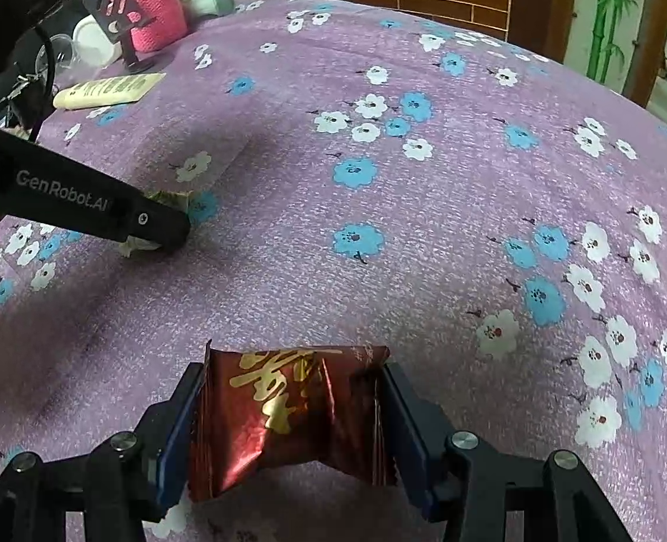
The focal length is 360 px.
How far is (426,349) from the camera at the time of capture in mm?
131

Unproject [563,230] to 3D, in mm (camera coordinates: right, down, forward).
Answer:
(116, -20, 155)

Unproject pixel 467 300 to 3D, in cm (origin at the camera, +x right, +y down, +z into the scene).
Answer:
(5.5, 1.2, 14.1)

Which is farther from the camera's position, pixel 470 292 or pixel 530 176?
pixel 530 176

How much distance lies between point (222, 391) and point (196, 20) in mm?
493

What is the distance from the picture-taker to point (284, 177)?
7.50 inches

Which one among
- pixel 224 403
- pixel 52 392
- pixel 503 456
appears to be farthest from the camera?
pixel 52 392

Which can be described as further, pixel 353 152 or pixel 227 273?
pixel 353 152

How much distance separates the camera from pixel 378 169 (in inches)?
7.47

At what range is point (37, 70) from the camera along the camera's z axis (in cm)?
28.5

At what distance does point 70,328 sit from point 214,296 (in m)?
0.081

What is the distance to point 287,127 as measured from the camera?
0.217m

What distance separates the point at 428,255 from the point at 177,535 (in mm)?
151

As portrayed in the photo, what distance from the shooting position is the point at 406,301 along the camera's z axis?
0.472 ft

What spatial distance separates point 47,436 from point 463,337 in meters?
0.185

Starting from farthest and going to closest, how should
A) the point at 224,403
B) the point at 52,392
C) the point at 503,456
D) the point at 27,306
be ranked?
the point at 27,306 > the point at 52,392 > the point at 224,403 > the point at 503,456

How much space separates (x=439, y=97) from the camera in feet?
0.720

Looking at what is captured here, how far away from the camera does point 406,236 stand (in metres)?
0.162

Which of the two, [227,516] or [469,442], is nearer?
[469,442]

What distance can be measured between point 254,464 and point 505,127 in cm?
22.4

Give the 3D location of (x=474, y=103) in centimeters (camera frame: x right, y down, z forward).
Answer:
(9.8, -11.2, 21.3)

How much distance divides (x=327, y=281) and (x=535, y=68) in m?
0.275

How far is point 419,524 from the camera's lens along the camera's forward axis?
0.095 meters
